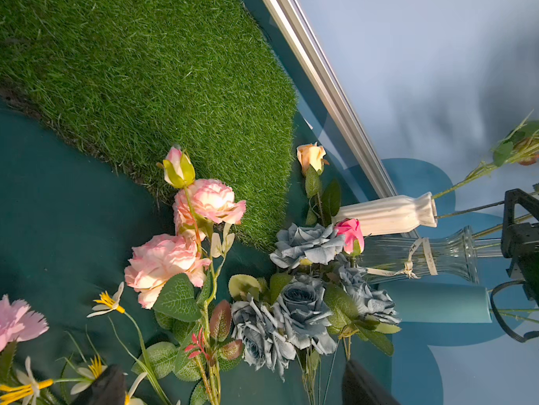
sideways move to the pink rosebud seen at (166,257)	6 cm left
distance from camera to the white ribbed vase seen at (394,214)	41 cm
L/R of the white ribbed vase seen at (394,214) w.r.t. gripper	Right
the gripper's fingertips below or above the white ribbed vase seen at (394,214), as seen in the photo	Below
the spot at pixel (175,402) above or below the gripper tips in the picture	Below
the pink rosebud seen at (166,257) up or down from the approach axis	Down
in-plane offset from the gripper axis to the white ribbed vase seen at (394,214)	25 cm right, 10 cm down
